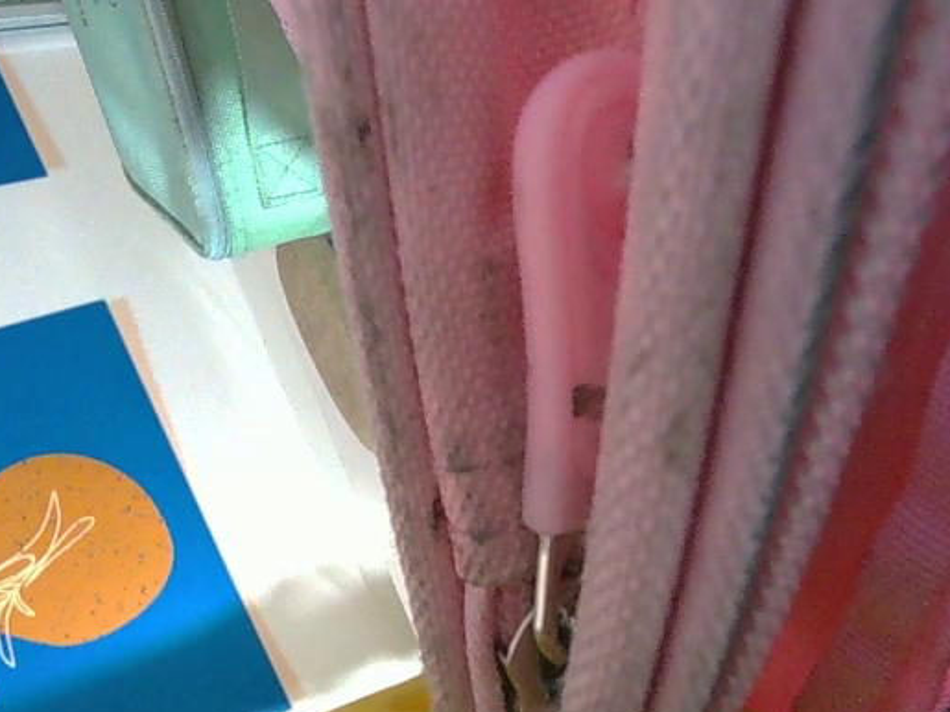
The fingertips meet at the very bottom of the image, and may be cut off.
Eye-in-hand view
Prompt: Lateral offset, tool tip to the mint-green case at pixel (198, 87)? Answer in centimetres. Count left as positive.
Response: 14.7

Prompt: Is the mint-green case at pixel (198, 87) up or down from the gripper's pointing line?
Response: up

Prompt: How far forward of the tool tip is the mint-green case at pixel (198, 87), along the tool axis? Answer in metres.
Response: 0.270

